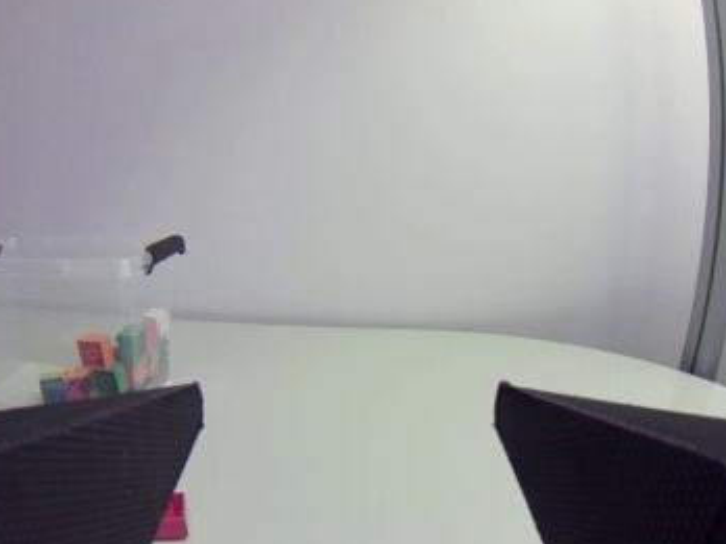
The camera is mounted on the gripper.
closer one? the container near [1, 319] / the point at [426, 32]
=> container near [1, 319]
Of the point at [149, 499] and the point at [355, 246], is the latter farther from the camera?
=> Yes.
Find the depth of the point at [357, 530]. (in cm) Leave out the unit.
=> 31.6
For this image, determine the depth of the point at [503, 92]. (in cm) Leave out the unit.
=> 74.5
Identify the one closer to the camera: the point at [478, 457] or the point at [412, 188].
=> point at [478, 457]
